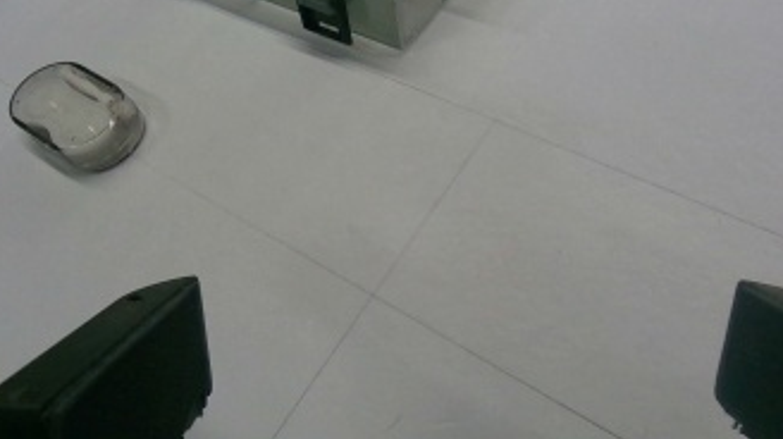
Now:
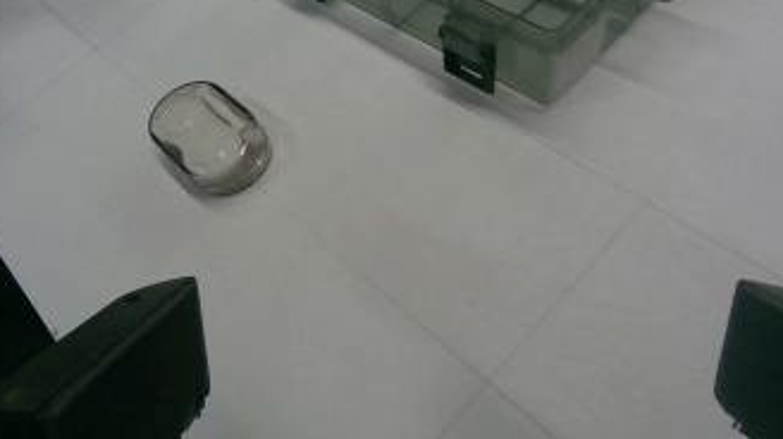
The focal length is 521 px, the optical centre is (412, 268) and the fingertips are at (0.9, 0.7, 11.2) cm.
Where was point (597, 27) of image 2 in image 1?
out of view
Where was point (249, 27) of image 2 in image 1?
[107, 10]
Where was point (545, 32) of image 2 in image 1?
out of view
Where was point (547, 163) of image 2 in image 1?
[408, 100]
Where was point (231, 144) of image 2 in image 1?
[100, 118]
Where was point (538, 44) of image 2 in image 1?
out of view
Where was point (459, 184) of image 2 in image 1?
[331, 129]
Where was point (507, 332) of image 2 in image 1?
[386, 249]
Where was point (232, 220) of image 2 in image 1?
[113, 194]
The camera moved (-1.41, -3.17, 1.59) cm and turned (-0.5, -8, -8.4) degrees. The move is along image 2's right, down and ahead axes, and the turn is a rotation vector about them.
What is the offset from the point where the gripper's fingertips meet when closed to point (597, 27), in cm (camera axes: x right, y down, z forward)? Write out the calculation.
Match in image 1: out of view, so can't triangulate
Depth: about 20.4 cm
Right of the camera = (x - centre x) * depth / focal length = (597 - 412) * 20.4 / 521 = 7.2 cm
Down from the camera = (y - centre y) * depth / focal length = (27 - 268) * 20.4 / 521 = -9.4 cm
Offset = (right, down, depth) - fingertips = (7.2, -9.4, 20.4) - (0.9, 0.7, 11.2) = (6.3, -10.1, 9.2) cm
Between the fingers? no
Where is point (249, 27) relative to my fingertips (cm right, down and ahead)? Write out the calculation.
Match in image 1: (107, 10)
Lens distortion: small
Corrected for the turn = (107, 10) rotated by (0.5, 8, 8.4) degrees = (234, -14)
Shift in y = -14 - 27 = -41 px
Pixels from centre = -14 - 268 = -282 px
Depth = (focal length * move down - pixels from centre * move ahead) / shift = (521 * (-3.17) - (-282) * 1.59) / (-41) = (-1651.57 - (-448.38)) / (-41) = -1203.19 / (-41) = 29.3 cm
Right of the camera: about -9.2 cm
Down from the camera: about -13.7 cm
Offset = (right, down, depth) - fingertips = (-9.2, -13.7, 29.3) - (0.9, 0.7, 11.2) = (-10.1, -14.4, 18.1) cm
Between the fingers? no
